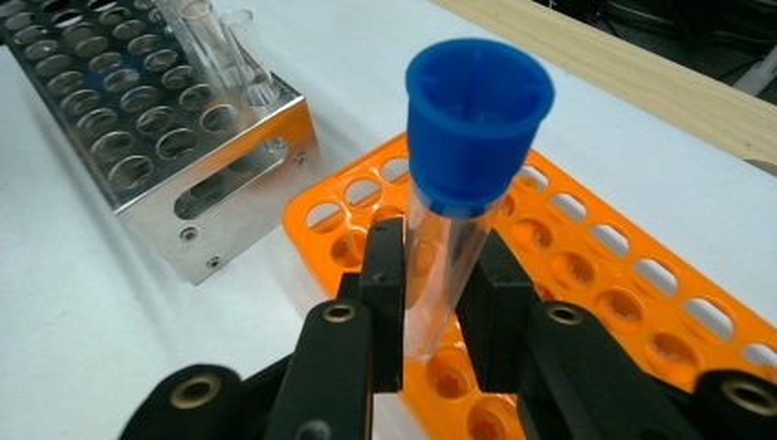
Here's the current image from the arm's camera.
Q: Quick one: depth of the blue cap?
A: 5.0 centimeters.
Q: camera to the orange rack distance pls
A: 14.9 centimeters.
Q: Planning a pinch grasp on the blue cap: how wide is it?
A: 1.4 centimeters.
